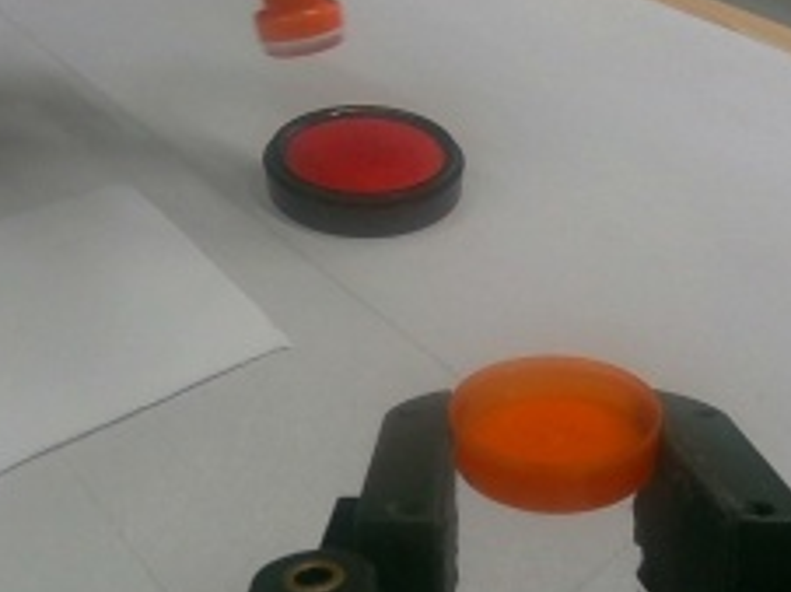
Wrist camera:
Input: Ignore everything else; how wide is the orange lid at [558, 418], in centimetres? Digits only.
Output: 2.2
